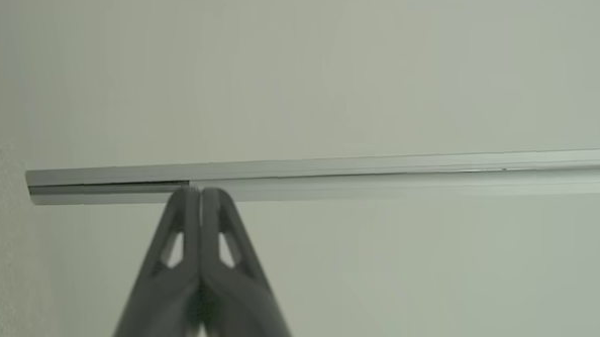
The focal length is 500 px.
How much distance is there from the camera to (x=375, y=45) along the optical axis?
695mm

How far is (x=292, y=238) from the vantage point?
0.820 meters

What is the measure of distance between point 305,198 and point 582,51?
0.428 m

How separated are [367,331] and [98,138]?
589mm

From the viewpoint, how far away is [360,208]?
81.5cm

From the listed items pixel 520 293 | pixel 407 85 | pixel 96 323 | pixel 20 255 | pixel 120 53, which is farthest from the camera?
pixel 520 293

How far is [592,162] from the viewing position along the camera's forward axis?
2.719 feet

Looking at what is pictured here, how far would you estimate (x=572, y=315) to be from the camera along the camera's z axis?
98.6 centimetres

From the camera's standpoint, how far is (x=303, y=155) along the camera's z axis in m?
0.755

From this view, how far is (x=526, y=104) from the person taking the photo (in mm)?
765

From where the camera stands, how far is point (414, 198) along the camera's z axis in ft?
2.697

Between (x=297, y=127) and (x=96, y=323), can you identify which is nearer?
(x=297, y=127)

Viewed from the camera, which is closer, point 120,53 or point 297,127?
point 120,53

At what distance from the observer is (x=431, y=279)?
90.4 cm

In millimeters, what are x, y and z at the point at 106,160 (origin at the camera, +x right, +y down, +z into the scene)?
(-291, -12, 711)

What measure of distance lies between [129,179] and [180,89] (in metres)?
0.168

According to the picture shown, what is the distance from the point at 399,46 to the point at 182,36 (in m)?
0.293

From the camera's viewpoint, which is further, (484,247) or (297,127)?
(484,247)

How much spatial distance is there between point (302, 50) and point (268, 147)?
0.492ft

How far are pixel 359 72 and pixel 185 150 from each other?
10.71 inches

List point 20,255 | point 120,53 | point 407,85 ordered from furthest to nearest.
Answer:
point 407,85, point 120,53, point 20,255

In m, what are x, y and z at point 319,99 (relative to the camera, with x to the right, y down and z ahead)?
(0.026, -0.099, 0.718)

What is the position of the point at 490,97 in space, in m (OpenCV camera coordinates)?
(0.264, -0.101, 0.753)
